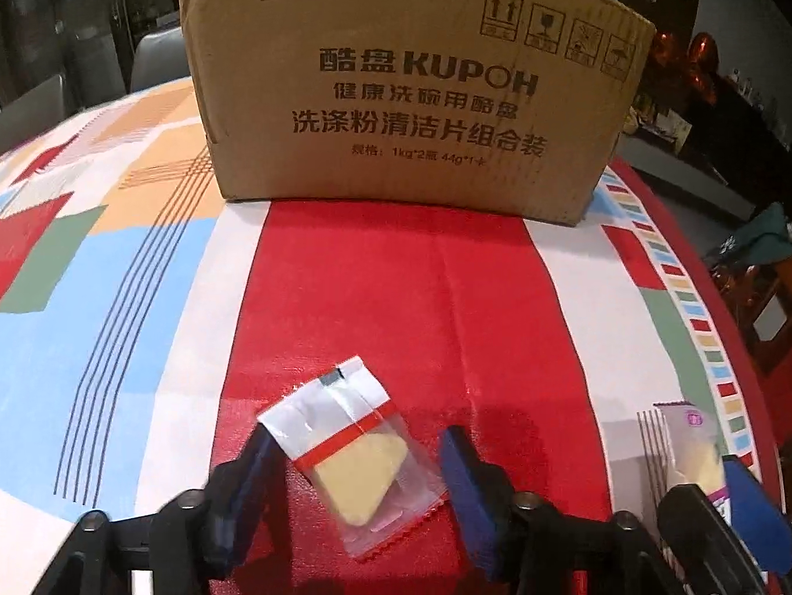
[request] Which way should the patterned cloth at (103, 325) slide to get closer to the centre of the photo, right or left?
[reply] Right.
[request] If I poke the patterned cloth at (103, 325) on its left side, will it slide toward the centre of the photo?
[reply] Yes.
